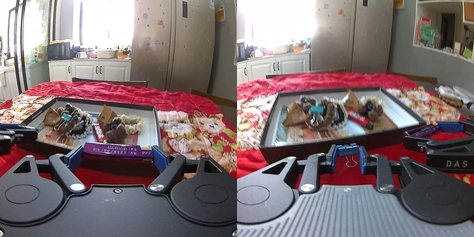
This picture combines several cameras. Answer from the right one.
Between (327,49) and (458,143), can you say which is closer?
(458,143)

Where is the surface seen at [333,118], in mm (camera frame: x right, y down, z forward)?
(-42, -1, 267)

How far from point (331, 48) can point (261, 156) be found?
1.337 meters

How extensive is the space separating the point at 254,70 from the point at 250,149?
1.748m

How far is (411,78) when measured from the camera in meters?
0.885

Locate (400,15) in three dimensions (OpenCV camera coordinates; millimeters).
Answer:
(558, -1206, 1200)

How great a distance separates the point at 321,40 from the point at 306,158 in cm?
133.2

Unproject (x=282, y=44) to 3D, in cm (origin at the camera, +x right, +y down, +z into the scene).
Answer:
(-94.9, -97.5, 141.5)

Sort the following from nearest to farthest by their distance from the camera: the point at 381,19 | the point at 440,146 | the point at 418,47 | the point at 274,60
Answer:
the point at 440,146 → the point at 418,47 → the point at 381,19 → the point at 274,60

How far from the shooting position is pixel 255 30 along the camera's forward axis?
135.1 cm

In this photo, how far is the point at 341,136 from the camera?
26.0 cm

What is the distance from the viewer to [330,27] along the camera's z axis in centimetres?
113.5

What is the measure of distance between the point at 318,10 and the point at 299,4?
941 millimetres

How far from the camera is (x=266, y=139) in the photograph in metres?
0.200

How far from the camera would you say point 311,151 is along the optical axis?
192mm

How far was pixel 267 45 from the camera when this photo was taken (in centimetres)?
151.9

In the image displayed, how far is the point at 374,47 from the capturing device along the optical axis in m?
1.399

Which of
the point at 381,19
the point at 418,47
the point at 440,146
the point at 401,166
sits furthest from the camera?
the point at 381,19

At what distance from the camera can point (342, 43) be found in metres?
1.270

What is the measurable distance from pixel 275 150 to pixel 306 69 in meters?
1.670

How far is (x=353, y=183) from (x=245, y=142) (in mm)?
227

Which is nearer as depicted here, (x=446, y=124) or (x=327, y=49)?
(x=446, y=124)

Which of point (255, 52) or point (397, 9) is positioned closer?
point (397, 9)
